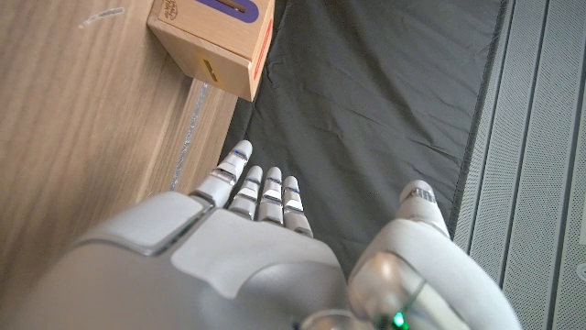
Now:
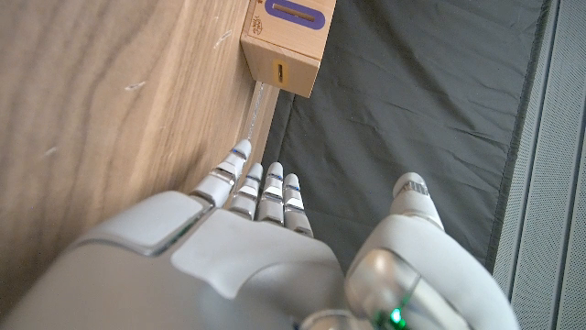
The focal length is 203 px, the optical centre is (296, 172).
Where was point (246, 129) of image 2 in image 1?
[181, 132]
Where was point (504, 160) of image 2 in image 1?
[457, 174]
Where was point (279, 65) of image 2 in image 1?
[205, 61]
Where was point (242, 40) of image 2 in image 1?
[150, 25]
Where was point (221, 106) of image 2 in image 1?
[114, 106]
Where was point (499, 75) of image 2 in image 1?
[456, 93]
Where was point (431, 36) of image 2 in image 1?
[397, 49]
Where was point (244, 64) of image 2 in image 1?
[164, 55]
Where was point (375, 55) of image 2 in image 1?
[343, 62]
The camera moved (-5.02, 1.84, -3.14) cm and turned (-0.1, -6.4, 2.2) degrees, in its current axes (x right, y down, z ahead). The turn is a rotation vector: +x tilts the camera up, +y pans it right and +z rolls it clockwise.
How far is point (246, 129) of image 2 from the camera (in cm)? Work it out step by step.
Match in image 1: (181, 132)
Lens distortion: small
Corrected for the turn = (181, 132) rotated by (0.1, 6.4, -2.2) degrees = (208, 138)
Disparity in x = 208 - 246 = -38 px
Pixels from centre = 208 - 296 = -88 px
Depth = (focal length × move right - pixels from centre × move ahead) / disparity = (203 × (-5.02) - (-88) × (-3.14)) / (-38) = (-1019.06 - 276.32) / (-38) = -1295.38 / (-38) = 34.1 cm
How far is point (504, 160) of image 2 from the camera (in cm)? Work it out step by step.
Match in image 1: (457, 174)
Lens distortion: small
Corrected for the turn = (457, 174) rotated by (0.1, 6.4, -2.2) degrees = (498, 167)
Disparity in y = 167 - 160 = 7 px, too small to triangulate
Estimated depth ≈ 69.7 cm
